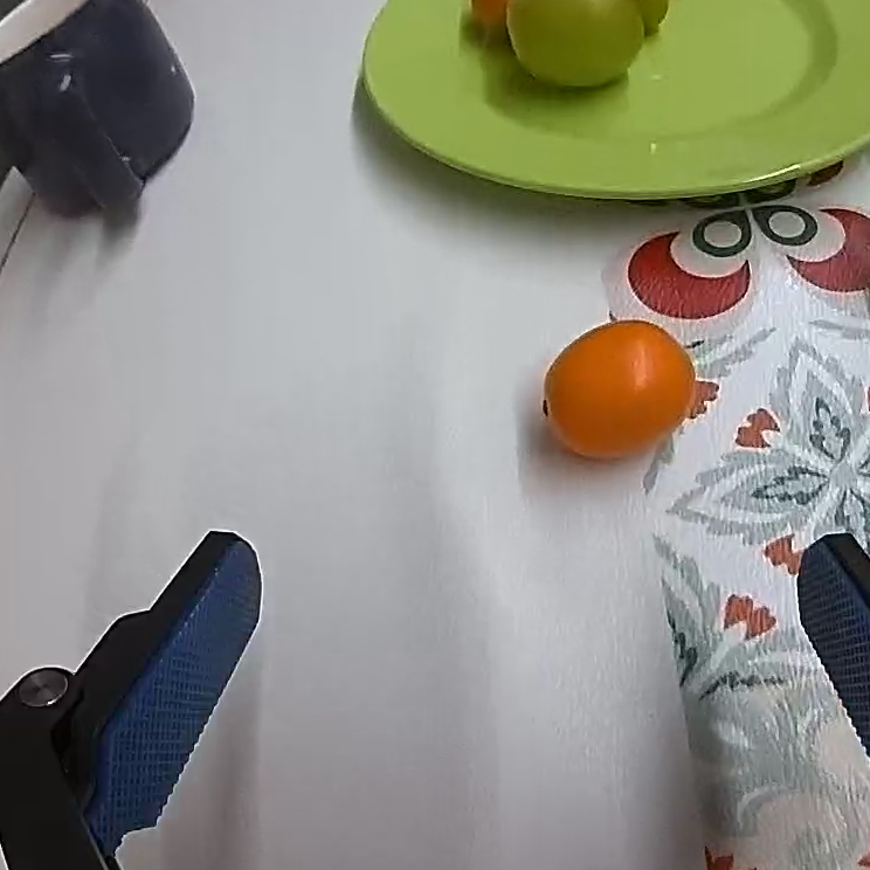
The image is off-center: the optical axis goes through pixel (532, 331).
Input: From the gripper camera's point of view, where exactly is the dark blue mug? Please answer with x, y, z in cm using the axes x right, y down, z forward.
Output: (-17.3, -10.2, 22.4)
